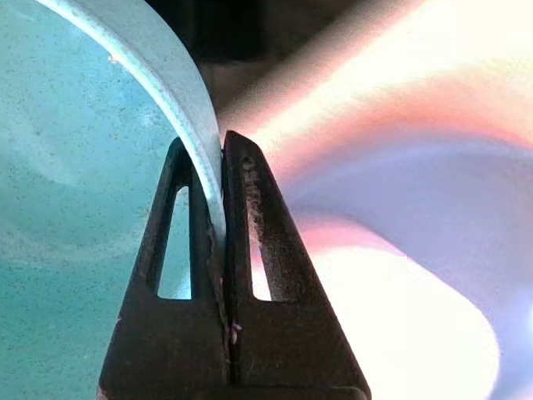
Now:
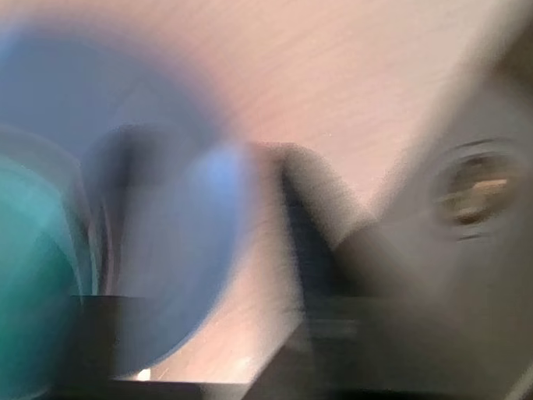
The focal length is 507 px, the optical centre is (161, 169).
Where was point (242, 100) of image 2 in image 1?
out of view
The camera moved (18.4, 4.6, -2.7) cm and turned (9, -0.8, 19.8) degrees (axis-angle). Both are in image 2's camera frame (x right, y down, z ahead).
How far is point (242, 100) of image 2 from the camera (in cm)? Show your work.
Same point in image 1: out of view, so can't triangulate
Estimated depth ≈ 28.5 cm
